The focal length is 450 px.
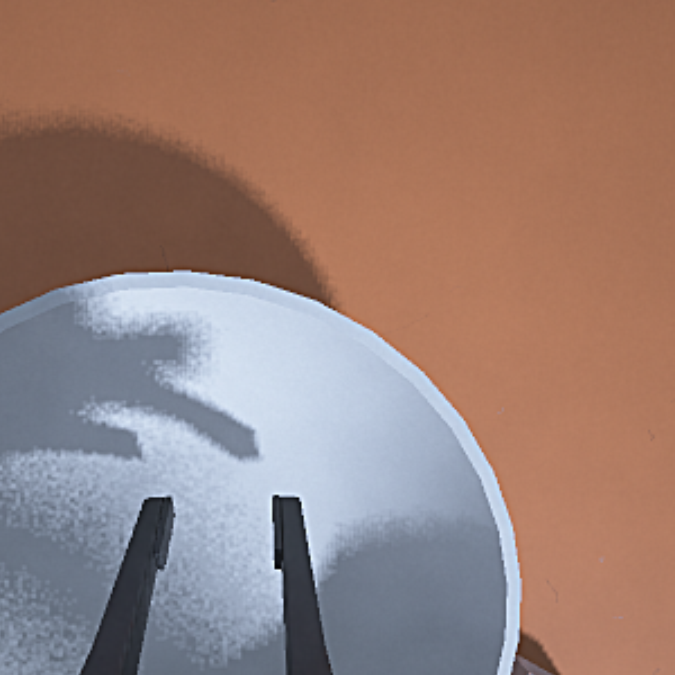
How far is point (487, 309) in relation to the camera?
0.450 ft

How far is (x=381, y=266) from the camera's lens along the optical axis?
0.438 ft

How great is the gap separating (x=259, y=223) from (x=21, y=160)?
6.4 centimetres

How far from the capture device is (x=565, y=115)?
14.4 cm

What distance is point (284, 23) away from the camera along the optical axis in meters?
0.135

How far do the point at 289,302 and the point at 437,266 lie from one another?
5.7 cm

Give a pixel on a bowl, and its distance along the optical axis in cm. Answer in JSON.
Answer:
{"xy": [46, 525], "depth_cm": 10.6}

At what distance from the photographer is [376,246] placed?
134mm

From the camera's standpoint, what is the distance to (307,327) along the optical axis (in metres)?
0.097

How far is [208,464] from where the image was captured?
0.384 ft

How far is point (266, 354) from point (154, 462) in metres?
0.046

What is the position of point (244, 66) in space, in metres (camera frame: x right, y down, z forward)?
(-0.026, -0.066, 0.132)

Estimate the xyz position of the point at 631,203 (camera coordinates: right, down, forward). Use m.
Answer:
(0.075, -0.031, 0.146)

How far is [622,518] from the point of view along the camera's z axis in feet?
0.454
